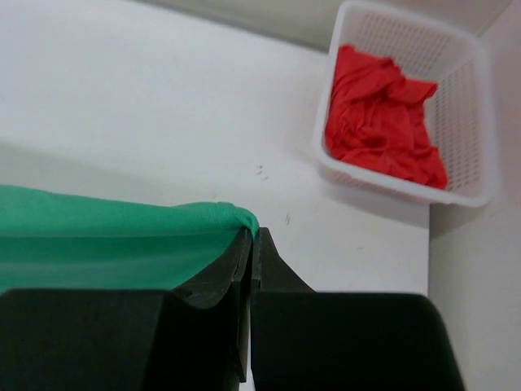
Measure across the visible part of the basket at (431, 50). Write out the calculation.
Actual size ≈ 26.9 cm
Edges: (323, 88), (493, 121)
Size in pixels = √((493 − 323)² + (121 − 88)²) = 173 px
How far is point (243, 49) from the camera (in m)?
0.616
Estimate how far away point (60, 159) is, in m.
0.483
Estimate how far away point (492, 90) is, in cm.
50.9
